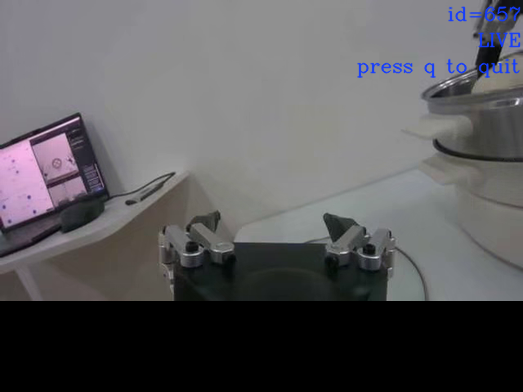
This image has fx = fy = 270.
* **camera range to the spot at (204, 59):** 69 cm.
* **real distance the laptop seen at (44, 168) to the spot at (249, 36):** 71 cm.
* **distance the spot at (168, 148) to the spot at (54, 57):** 41 cm.
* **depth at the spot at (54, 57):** 74 cm.
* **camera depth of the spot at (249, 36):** 66 cm.
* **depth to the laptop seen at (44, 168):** 78 cm.
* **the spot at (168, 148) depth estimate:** 75 cm.
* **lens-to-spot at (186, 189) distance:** 76 cm.
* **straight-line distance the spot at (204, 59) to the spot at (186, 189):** 36 cm.
